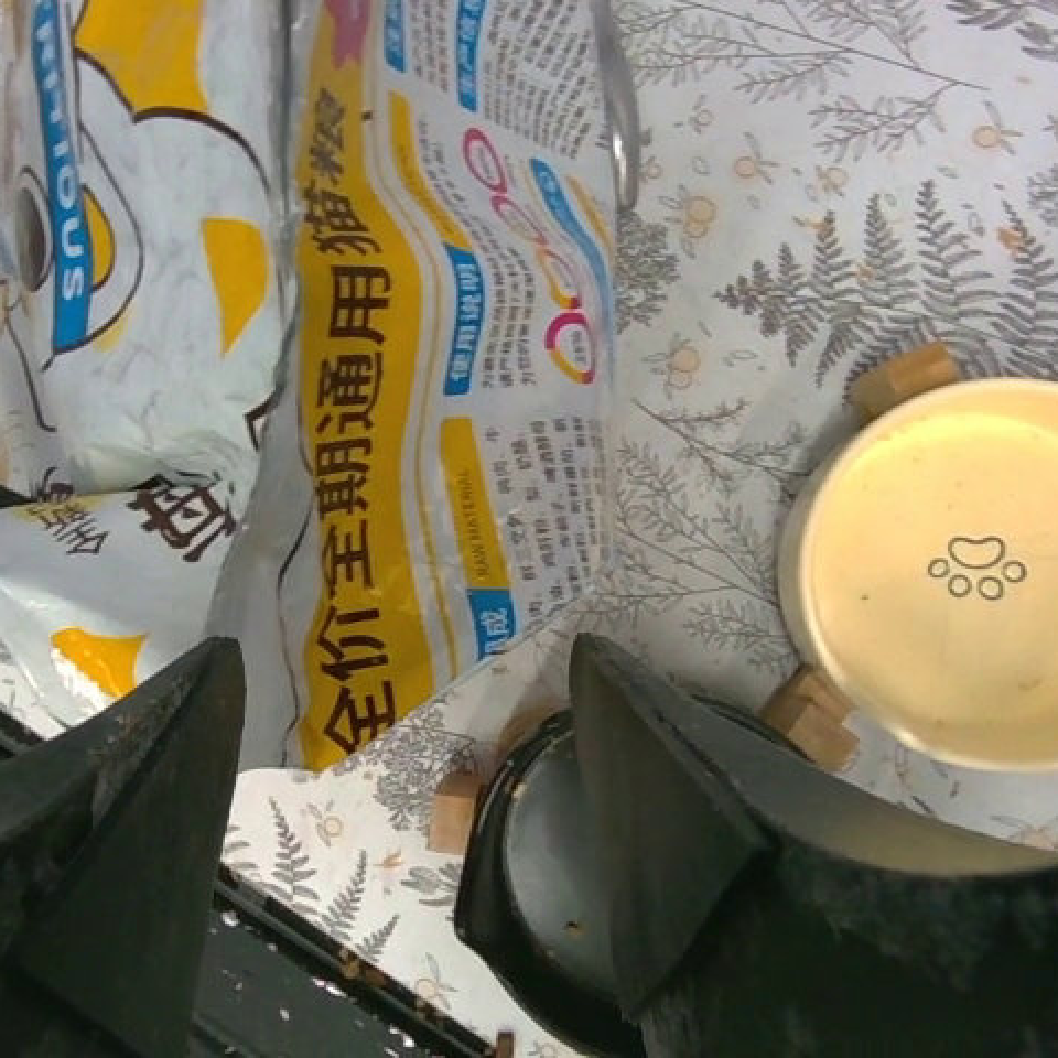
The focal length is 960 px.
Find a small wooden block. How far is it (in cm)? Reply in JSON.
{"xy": [924, 369], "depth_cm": 31.5}
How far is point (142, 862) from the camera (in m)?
0.095
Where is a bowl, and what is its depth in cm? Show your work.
Location: (1008, 552)
Edges: (1003, 380), (1003, 768)
Size in pixels = 768 - 380 = 388 px
Physical size ≈ 12.5 cm
Depth = focal length * physical size / size in pixels = 960 * 12.5 / 388 = 30.9 cm
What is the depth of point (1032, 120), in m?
0.357
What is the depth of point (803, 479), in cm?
36.5
